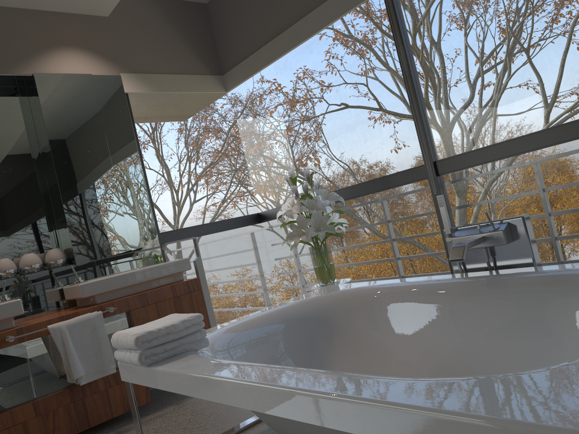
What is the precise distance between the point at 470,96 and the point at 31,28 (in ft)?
47.4

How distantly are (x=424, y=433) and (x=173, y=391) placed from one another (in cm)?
108

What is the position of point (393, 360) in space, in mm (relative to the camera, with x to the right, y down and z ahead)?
(483, 693, 2334)

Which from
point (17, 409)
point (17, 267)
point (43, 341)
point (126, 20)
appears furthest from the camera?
point (126, 20)

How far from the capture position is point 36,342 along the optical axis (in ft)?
9.08

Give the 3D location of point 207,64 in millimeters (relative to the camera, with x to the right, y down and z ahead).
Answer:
(-708, -1278, 4347)

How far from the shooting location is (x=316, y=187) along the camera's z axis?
3263 millimetres

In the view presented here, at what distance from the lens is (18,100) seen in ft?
11.6

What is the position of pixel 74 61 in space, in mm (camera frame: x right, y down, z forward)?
(-1545, -1082, 3611)

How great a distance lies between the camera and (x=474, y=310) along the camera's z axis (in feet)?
6.83

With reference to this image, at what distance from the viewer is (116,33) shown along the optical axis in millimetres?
3856

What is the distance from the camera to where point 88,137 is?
140 inches

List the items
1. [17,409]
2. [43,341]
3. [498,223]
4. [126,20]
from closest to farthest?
[498,223] → [17,409] → [43,341] → [126,20]

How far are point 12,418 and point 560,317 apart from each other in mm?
2627

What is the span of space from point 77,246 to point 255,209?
12.8 ft

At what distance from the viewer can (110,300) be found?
3118 mm

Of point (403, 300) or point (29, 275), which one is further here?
point (29, 275)

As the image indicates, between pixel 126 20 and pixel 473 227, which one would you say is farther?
pixel 126 20

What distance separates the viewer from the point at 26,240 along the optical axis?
3401mm

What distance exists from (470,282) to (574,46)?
109 inches

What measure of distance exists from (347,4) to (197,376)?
2.60 m

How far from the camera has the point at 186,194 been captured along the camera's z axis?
24523mm
